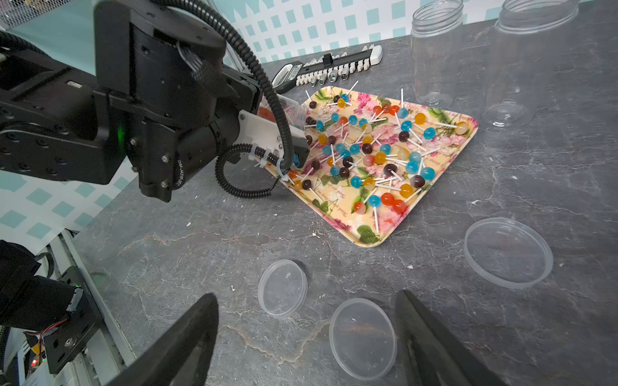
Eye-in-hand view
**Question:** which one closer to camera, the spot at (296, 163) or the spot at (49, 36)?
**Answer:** the spot at (296, 163)

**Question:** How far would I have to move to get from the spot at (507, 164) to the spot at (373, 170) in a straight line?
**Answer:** ~14.1 centimetres

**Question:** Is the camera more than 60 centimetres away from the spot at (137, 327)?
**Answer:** no

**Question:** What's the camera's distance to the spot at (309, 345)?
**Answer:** ~20.3 centimetres

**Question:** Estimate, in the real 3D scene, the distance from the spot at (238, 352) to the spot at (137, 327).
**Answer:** ~16.6 centimetres

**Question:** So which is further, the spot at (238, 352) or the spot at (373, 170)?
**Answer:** the spot at (373, 170)

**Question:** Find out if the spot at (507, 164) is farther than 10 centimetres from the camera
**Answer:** yes

